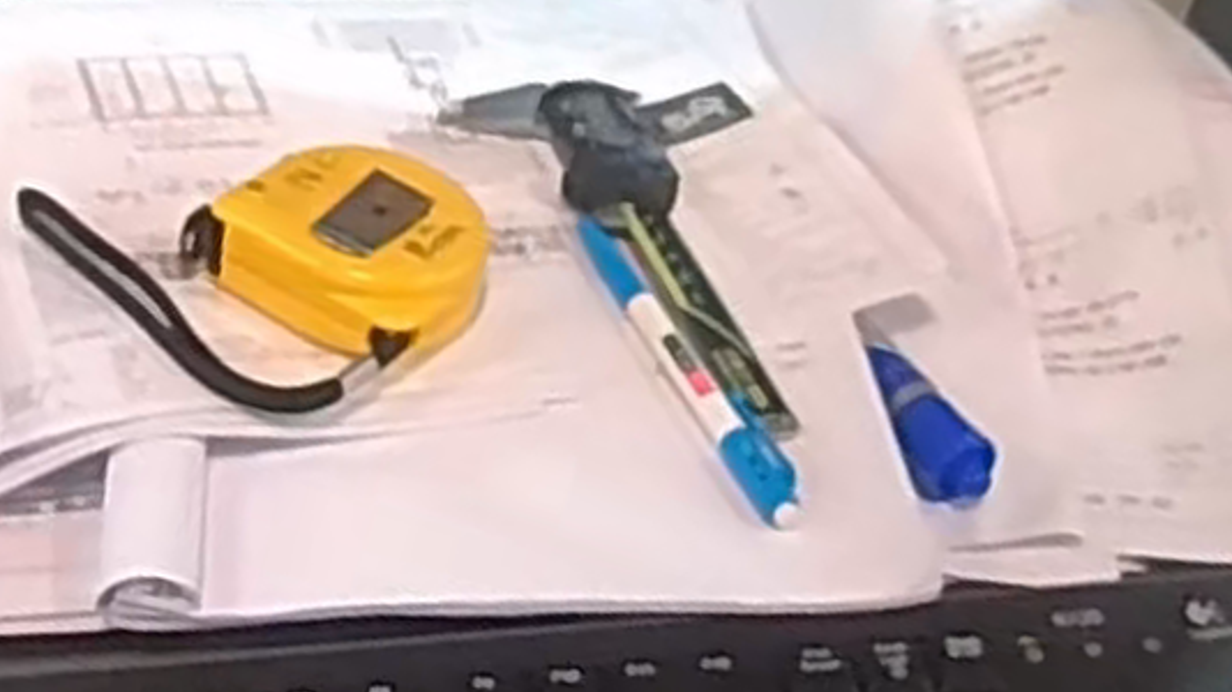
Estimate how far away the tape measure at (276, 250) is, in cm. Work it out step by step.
Endpoints: (62, 262), (478, 202)
Physical size ≈ 11.7 cm
Apparent size = sqrt((478 - 62)^2 + (262 - 202)^2) = 420 px
Focal length ≈ 1770 px
Distance = focal length * physical size / apparent size = 1770 * 11.7 / 420 = 49.3 cm
